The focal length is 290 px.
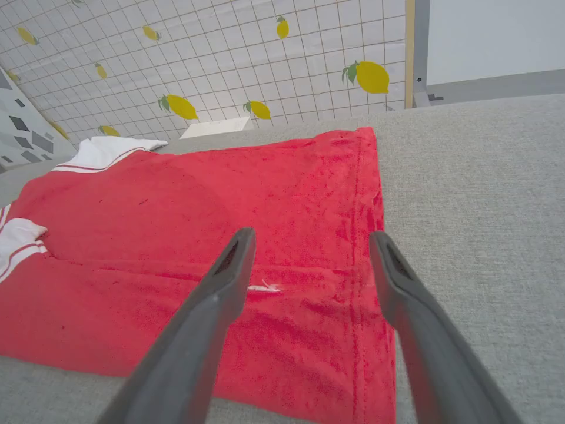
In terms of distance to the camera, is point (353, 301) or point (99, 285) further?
point (99, 285)

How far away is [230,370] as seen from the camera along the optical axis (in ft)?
0.518

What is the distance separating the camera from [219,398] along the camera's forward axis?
155 mm

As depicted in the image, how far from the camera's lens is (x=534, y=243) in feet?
0.528

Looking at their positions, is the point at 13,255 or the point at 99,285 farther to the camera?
the point at 13,255

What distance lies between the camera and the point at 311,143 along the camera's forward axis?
0.291 metres

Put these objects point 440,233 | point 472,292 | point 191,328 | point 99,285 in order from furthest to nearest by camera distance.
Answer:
point 99,285 → point 440,233 → point 472,292 → point 191,328

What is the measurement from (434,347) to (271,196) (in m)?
0.196

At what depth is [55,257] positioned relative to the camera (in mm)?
267

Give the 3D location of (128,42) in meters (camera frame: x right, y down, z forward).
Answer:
(-0.435, -0.480, 0.834)

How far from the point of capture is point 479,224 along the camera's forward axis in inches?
7.07

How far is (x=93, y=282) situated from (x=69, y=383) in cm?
6.9

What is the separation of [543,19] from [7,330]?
3.861ft

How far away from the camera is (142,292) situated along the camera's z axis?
21.0 cm

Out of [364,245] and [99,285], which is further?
[99,285]

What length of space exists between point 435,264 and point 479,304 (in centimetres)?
3.1

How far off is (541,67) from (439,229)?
38.56 inches

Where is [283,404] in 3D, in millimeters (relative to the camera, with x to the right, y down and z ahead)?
(1, 93, 139)

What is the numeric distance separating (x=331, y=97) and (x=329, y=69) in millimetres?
77

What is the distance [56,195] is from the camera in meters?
0.352

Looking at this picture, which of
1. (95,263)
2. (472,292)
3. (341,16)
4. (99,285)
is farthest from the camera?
(341,16)

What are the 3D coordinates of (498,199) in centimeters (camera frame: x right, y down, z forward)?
(14.9, -0.9, 19.0)

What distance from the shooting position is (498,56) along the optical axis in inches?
30.89
